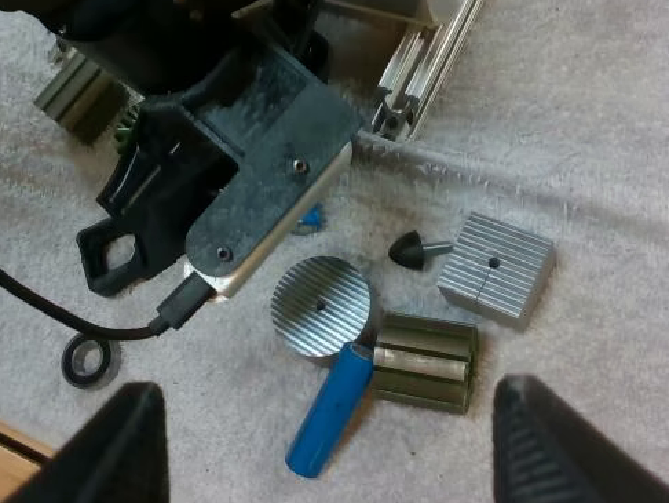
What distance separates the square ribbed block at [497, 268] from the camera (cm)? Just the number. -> 37
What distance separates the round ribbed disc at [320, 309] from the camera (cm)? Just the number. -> 39
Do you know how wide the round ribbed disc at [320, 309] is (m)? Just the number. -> 0.05
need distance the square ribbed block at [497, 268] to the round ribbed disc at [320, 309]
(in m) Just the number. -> 0.08
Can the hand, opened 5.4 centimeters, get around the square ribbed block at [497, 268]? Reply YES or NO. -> YES.
